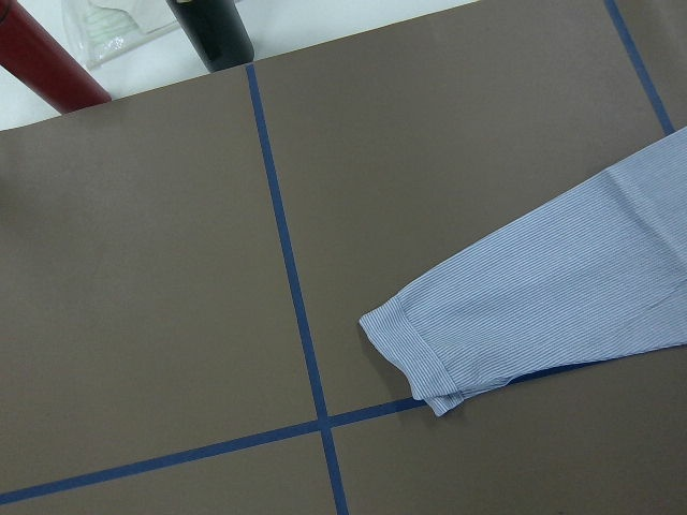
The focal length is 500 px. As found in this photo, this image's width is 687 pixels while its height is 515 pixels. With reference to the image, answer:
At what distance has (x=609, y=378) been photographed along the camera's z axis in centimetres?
44.9

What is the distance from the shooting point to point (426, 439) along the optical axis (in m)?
0.452

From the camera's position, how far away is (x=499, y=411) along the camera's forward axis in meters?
0.452

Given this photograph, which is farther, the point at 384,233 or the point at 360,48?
the point at 360,48

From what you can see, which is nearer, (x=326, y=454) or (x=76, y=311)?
(x=326, y=454)

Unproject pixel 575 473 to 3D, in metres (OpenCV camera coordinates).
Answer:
(0.201, 0.185, 0.432)

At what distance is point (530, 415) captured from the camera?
0.448 metres

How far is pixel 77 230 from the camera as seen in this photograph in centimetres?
53.9

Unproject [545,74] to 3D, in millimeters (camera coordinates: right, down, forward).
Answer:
(213, -197, 528)

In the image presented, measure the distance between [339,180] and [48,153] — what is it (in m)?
0.336

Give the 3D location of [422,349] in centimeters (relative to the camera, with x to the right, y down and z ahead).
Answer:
(7.2, 8.2, 46.1)

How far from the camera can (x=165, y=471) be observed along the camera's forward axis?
1.535 feet

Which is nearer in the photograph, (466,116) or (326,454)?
(326,454)

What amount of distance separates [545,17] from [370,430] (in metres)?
0.473

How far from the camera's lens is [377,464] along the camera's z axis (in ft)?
1.479

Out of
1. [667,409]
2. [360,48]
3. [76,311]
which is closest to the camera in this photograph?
[667,409]

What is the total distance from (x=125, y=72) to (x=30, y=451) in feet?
1.654

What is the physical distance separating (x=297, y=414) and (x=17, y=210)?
0.386m

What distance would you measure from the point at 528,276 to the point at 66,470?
0.480m

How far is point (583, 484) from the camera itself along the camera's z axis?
1.409ft

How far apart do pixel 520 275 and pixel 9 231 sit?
543mm

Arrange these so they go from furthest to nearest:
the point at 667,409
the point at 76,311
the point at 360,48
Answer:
1. the point at 360,48
2. the point at 76,311
3. the point at 667,409

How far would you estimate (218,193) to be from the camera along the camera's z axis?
0.533m
